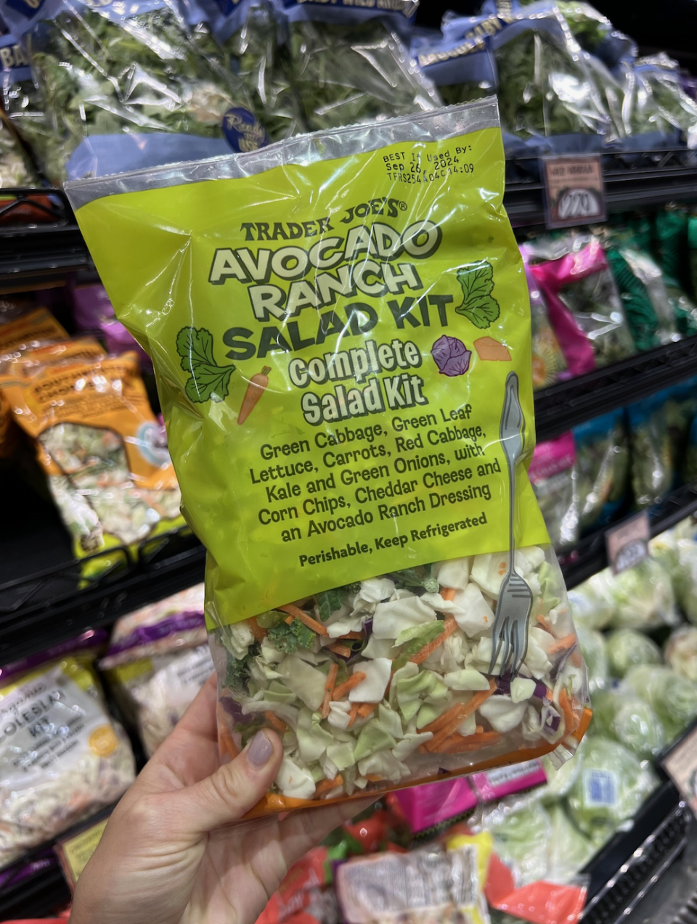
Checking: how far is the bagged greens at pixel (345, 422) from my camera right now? 37.3 centimeters.
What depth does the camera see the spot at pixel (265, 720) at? 38.1 centimeters.
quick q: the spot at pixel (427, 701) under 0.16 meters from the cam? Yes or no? No.
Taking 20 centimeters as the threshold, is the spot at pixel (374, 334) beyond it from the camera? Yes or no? Yes.
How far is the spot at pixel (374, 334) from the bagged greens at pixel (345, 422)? 4.9 centimeters.
